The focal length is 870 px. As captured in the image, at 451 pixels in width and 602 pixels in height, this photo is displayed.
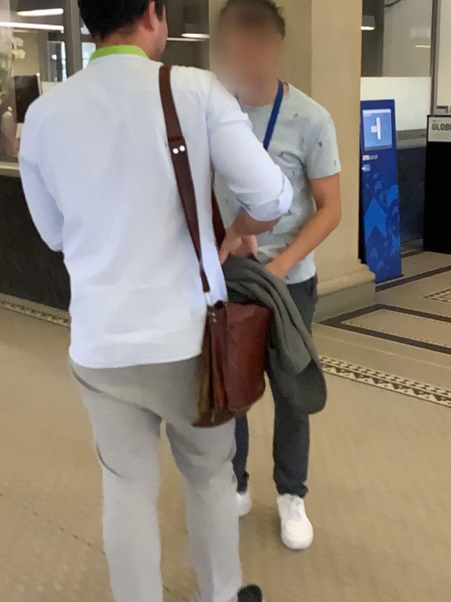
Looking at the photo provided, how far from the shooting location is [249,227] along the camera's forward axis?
222cm

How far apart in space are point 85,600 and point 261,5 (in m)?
1.84

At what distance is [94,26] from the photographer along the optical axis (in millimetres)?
1998

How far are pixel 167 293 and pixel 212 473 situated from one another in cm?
56

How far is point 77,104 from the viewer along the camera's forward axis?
1.97 metres

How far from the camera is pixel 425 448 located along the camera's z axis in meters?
3.67

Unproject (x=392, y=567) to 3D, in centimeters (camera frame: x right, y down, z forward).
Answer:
(53, 85, 280)

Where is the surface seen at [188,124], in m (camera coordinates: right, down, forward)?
(-0.08, -0.39, 1.92)

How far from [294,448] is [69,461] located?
136 cm

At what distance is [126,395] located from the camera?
2.12 m

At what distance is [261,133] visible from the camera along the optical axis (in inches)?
102

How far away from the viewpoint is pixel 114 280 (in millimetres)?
2000

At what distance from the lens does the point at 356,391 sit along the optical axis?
438cm

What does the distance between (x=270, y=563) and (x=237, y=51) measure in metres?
1.61

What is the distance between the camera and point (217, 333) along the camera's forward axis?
79.8 inches

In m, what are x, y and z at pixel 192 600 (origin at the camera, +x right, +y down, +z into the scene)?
(-0.09, 0.82, 2.43)
